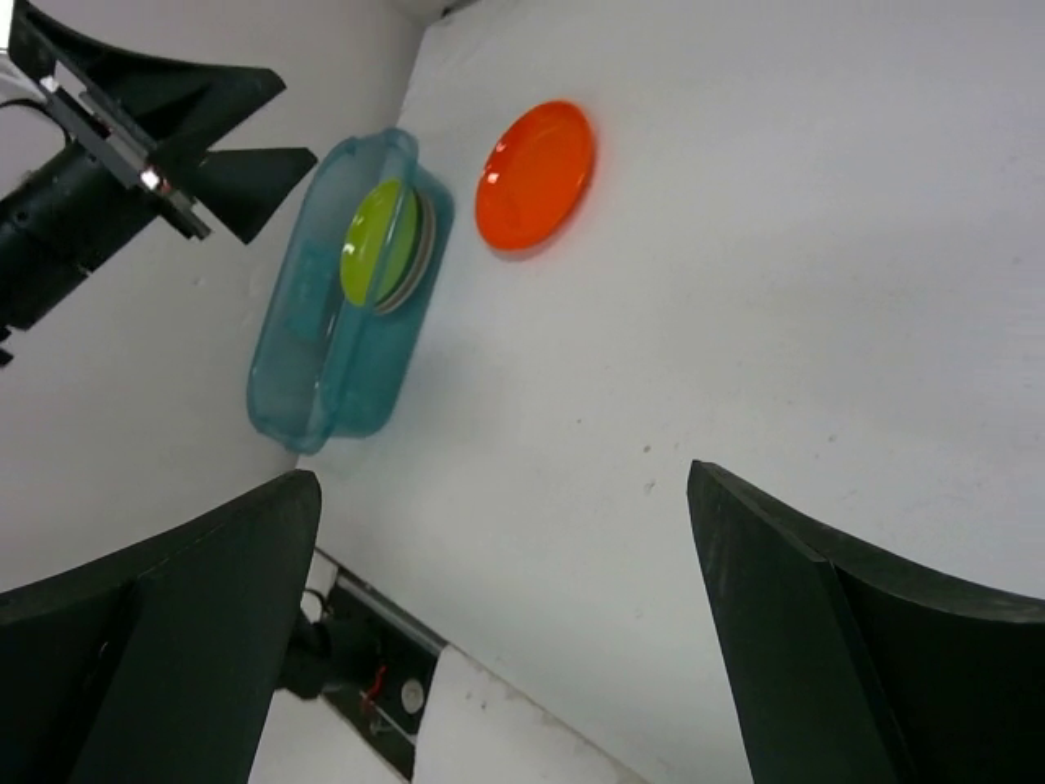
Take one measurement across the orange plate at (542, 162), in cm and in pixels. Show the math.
Physical span ≈ 14.7 cm
Edge pixels: (492, 246), (577, 109)
Span in pixels = √((577 − 492)² + (246 − 109)²) = 161 px
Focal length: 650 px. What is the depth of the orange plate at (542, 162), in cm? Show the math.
Distance = focal length × physical span / span in pixels = 650 × 14.7 / 161 = 59.3 cm
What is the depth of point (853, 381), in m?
0.37
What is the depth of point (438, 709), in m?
0.55
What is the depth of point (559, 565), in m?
0.49
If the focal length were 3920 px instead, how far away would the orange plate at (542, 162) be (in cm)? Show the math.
Distance = focal length × physical span / span in pixels = 3920 × 14.7 / 161 = 357.9 cm
